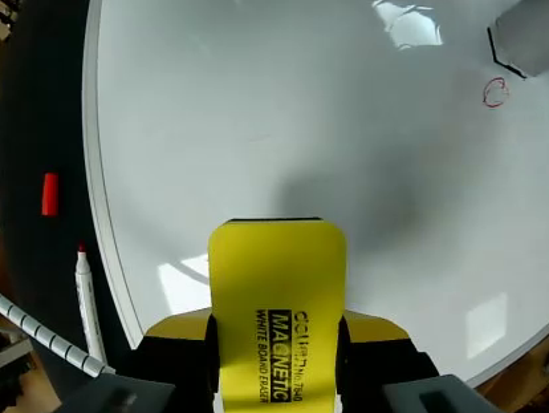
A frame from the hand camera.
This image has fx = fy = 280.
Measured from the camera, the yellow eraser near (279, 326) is 93 millimeters away.
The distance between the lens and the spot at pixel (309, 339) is 93 millimeters.
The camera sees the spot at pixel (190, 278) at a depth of 188 millimeters.
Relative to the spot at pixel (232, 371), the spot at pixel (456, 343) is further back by 89 millimeters.
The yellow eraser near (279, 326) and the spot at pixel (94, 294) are 190 millimeters apart.
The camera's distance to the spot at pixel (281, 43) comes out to 185 millimeters.
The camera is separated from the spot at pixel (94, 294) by 197 millimeters.
